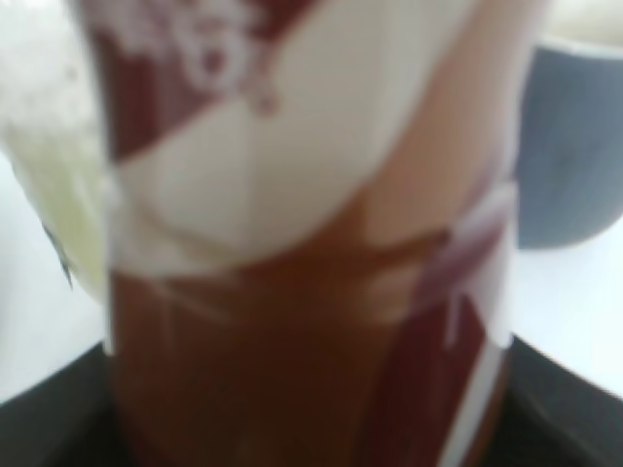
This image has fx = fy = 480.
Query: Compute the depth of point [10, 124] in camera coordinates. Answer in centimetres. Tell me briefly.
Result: The distance between the lens and point [10, 124] is 10.6cm.
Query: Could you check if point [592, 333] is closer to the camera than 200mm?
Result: Yep
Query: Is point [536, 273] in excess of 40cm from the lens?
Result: Nope
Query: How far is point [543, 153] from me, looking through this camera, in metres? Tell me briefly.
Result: The camera sees point [543, 153] at a depth of 0.146m.
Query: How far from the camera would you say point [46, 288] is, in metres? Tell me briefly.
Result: Measured from the camera, point [46, 288] is 0.168m away.
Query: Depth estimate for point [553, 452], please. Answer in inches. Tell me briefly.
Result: The depth of point [553, 452] is 2.6in.
